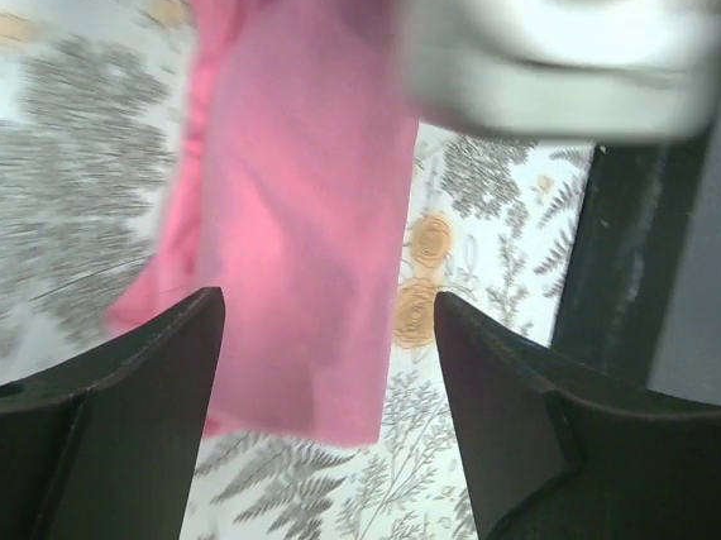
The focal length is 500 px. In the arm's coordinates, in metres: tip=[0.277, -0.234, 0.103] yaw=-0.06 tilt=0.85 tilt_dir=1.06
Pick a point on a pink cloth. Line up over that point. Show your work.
Pink cloth: pixel (286, 214)
Where the gripper would land: (261, 265)
Gap right in the image ≈ 0.010 m
Gap up in the image ≈ 0.022 m
Image right, in the arm's axes = (cos(yaw), sin(yaw)) = (cos(-0.06), sin(-0.06)) = (0.998, -0.060)
Image up, in the arm's axes = (-sin(yaw), cos(yaw)) = (0.060, 0.998)
Move = gap right × image right + gap up × image up = 0.010 × (0.998, -0.060) + 0.022 × (0.060, 0.998) = (0.011, 0.021) m
Goal = tip + move = (0.277, -0.234) + (0.011, 0.021) = (0.288, -0.213) m
Length of the move = √(0.011² + 0.021²) = 0.024 m
Lined up before moving (within 0.02 m)? 0.024 ≥ 0.02, so no
